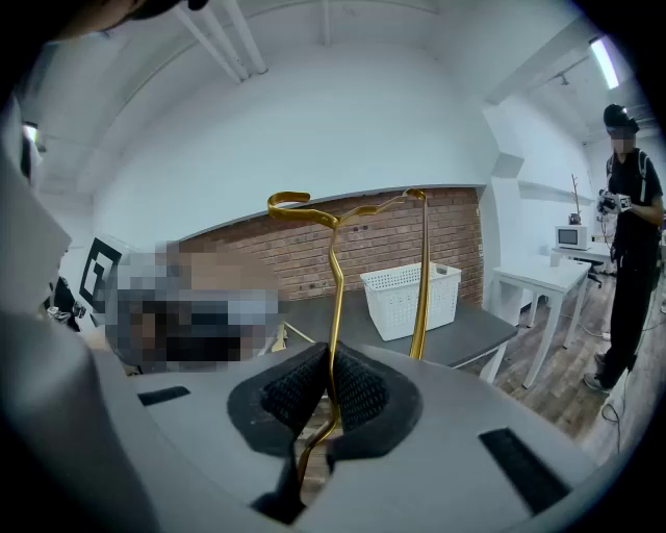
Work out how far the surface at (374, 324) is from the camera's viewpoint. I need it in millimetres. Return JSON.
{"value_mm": 666}
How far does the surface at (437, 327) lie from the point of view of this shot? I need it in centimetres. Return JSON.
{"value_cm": 52.6}
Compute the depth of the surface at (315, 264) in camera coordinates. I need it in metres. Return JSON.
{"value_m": 1.142}
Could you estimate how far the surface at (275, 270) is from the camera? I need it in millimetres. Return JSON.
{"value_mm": 1158}
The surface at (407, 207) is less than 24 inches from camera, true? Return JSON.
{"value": false}
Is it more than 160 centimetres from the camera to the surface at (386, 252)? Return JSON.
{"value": false}
